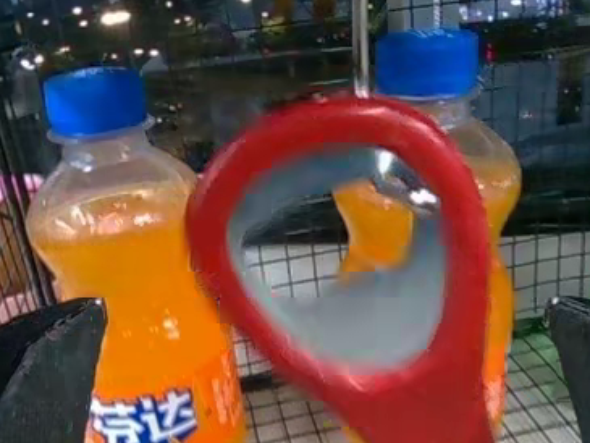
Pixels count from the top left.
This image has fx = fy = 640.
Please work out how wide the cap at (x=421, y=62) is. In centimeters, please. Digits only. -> 2.0
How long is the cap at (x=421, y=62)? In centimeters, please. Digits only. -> 3.1
